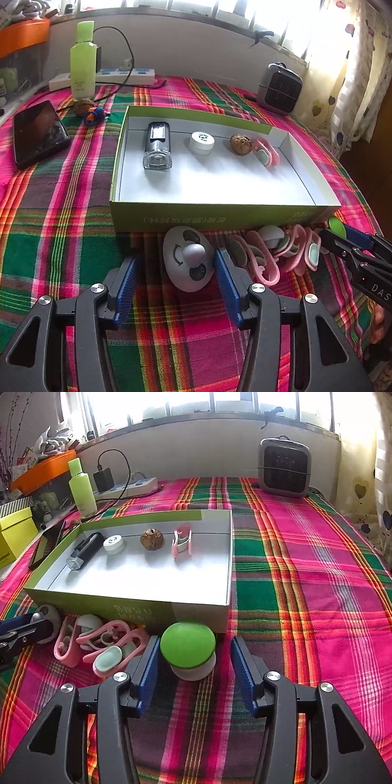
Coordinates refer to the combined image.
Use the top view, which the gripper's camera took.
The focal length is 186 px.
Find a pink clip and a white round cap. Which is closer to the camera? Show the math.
Pink clip: pixel (266, 151), depth ≈ 21.5 cm
White round cap: pixel (201, 143), depth ≈ 19.0 cm
Compare the depths: 19.0 < 21.5
Closer: white round cap
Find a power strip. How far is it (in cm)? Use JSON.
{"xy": [117, 77], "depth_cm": 31.8}
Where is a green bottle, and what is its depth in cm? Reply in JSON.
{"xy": [83, 63], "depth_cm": 21.3}
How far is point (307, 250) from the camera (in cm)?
13.0
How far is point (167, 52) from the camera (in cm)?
43.1
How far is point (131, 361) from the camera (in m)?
0.082
